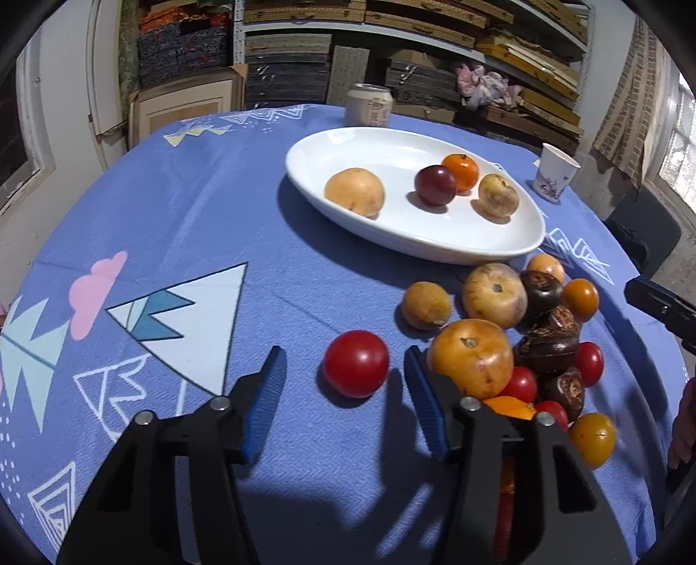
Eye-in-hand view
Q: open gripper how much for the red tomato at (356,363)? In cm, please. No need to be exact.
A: 3 cm.
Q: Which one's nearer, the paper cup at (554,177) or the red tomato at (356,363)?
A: The red tomato.
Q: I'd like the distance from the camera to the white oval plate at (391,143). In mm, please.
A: 305 mm.
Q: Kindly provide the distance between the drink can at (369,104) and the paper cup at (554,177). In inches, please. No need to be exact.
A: 12 in.
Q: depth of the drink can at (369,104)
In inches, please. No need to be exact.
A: 11 in.
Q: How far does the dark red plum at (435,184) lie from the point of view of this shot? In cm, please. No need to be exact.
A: 21 cm.
